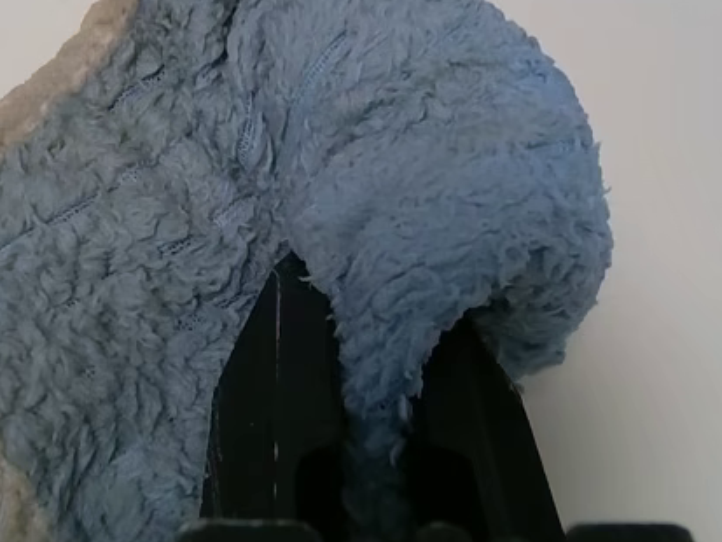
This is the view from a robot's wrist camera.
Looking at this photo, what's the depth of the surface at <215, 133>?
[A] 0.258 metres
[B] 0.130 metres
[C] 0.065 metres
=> B
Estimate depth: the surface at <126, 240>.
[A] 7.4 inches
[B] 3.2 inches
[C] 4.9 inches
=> C
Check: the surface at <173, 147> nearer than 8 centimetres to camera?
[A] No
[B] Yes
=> A
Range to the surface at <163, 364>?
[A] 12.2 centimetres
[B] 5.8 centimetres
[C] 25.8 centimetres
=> A
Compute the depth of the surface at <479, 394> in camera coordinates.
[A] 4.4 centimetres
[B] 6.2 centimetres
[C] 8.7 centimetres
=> C
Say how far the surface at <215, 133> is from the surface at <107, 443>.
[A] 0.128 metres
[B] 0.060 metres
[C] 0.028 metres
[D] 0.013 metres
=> B
